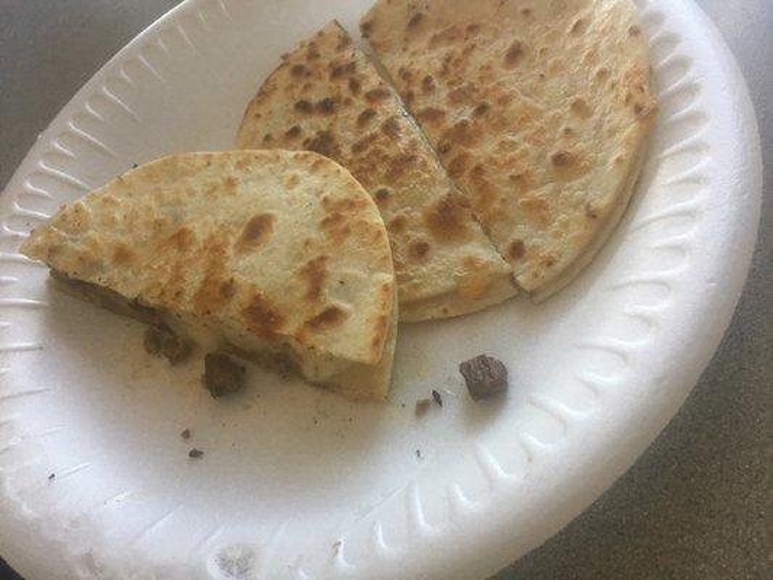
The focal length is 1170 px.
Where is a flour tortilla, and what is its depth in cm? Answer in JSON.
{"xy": [242, 258], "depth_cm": 30.9}
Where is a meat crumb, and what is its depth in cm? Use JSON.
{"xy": [485, 376], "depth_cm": 28.0}
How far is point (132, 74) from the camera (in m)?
0.371
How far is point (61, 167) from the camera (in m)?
0.354
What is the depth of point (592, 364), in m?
0.267
